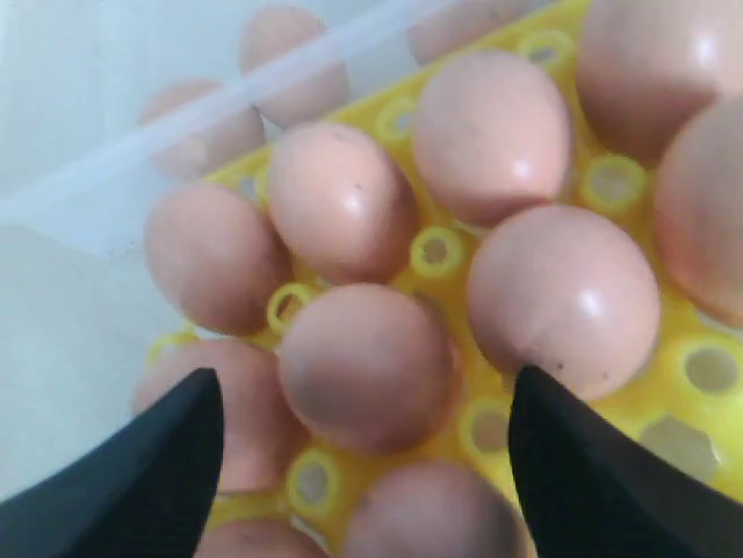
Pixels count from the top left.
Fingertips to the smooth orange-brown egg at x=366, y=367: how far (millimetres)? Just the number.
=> 10
